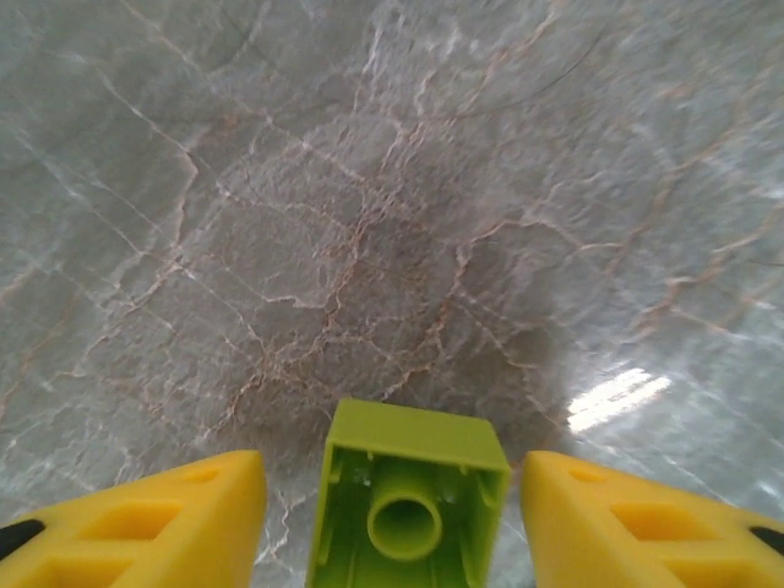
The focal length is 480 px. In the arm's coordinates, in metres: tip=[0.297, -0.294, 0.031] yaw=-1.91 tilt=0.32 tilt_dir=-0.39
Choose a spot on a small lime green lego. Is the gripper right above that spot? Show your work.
Small lime green lego: at (414, 480)
Spot straight below the gripper: (392, 473)
Error right in the image ≈ 0.003 m
Error up in the image ≈ 0.002 m
Image right, in the arm's axes = (cos(yaw), sin(yaw)) = (cos(-1.91), sin(-1.91)) = (-0.333, -0.943)
Image up, in the arm's axes = (-sin(yaw), cos(yaw)) = (0.943, -0.333)
Move = error right × image right + error up × image up = 0.003 × (-0.333, -0.943) + 0.002 × (0.943, -0.333) = (0.001, -0.003) m
New position = tip + move = (0.297, -0.294) + (0.001, -0.003) = (0.298, -0.297) m
Distance to move = √(0.001² + (-0.003)²) = 0.003 m
Lined up (within 0.02 m)? 0.003 < 0.02, so yes
